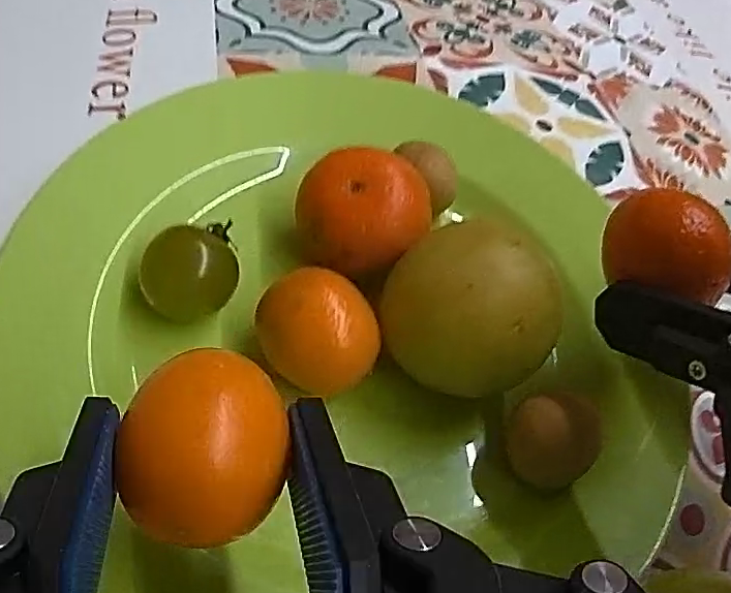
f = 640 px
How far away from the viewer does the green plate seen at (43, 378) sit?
Around 150 millimeters
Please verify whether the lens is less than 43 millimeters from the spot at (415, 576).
Nope
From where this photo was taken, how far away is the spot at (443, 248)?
Around 161 millimeters
